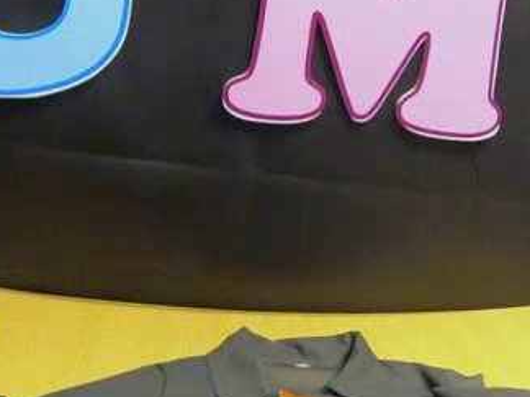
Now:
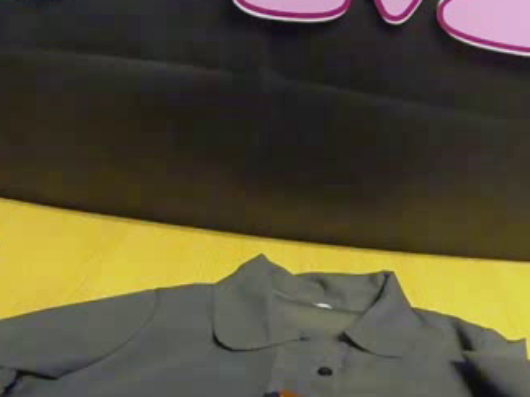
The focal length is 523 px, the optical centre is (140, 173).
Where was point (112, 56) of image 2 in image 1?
[104, 151]
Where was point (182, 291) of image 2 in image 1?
[179, 365]
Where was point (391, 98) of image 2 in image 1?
[353, 184]
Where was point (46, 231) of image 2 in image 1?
[31, 315]
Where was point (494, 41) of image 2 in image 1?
[442, 131]
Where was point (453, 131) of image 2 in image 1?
[405, 208]
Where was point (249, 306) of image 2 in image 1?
[242, 372]
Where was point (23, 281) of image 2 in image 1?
[24, 365]
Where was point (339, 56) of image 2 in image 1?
[312, 151]
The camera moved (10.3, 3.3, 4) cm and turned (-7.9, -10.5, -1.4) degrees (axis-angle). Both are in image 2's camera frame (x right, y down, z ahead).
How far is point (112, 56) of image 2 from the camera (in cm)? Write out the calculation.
In image 1: (104, 151)
Lens distortion: too large to triangulate
Depth by eye: about 56.5 cm
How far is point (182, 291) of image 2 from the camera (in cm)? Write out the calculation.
In image 1: (179, 365)
Lens distortion: too large to triangulate
Depth by eye: about 54.7 cm
